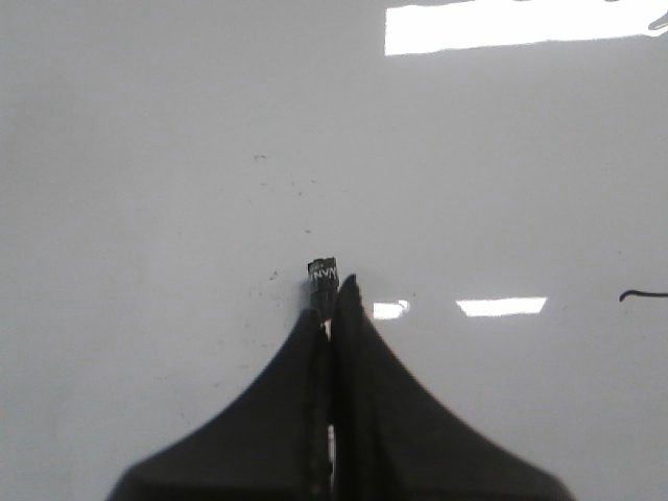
- Give the depth of point (200, 145) relative to the camera. In centimeters, please. Return JSON.
- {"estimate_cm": 40}
- Between point (405, 218) and point (58, 207), how far is it? In centimeters, please. Return JSON.
- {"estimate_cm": 26}
- Could you estimate how far point (223, 398) is from the camera? In centimeters, please. Return JSON.
- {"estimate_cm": 36}
